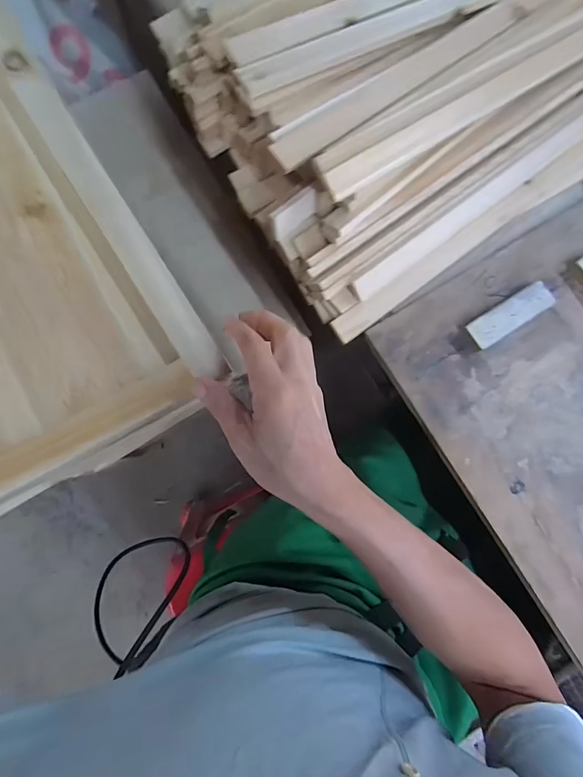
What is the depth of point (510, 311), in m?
0.414
